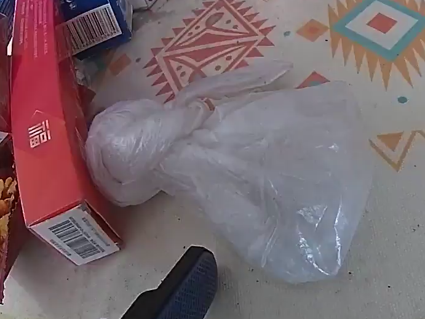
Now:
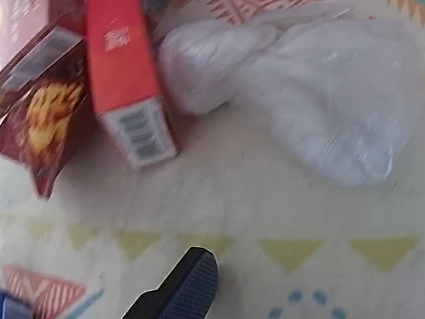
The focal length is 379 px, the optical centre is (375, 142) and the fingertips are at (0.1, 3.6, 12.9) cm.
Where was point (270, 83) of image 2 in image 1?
[201, 173]
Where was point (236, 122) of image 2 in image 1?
[175, 212]
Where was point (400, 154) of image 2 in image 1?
[351, 242]
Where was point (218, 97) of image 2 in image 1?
[152, 187]
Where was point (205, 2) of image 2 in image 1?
[142, 65]
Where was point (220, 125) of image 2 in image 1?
[159, 214]
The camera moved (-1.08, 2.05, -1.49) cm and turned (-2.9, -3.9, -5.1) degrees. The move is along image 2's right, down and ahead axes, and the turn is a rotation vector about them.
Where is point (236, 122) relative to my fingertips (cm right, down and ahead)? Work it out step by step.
Match in image 1: (175, 212)
Lens distortion: too large to triangulate
Depth by eye: about 14.8 cm
Right of the camera: about -5.7 cm
Down from the camera: about -0.8 cm
From the fingertips = (right, down, depth) - fingertips = (-5.7, -0.8, 14.8) - (0.1, 3.6, 12.9) = (-5.8, -4.4, 1.9) cm
Would the fingertips close on that exact spot? no
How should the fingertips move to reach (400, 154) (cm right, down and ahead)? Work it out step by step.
Match in image 1: (351, 242)
Lens distortion: small
Corrected for the turn = (351, 242) rotated by (2.9, 3.9, 5.1) degrees = (369, 220)
Shift in y = 220 - 154 = 66 px
Pixels from centre = 220 - 142 = 78 px
Depth = (focal length * move down - pixels from centre * move ahead) / shift = (379 * 2.05 - 78 * (-1.49)) / 66 = (776.95 - (-116.22)) / 66 = 893.17 / 66 = 13.5 cm
Right of the camera = (x - centre x) * depth / focal length = (400 - 375) * 13.5 / 379 = 0.9 cm
Down from the camera = (y - centre y) * depth / focal length = (154 - 142) * 13.5 / 379 = 0.4 cm
From the fingertips = (right, down, depth) - fingertips = (0.9, 0.4, 13.5) - (0.1, 3.6, 12.9) = (0.8, -3.2, 0.6) cm
Would the fingertips close on that exact spot? no
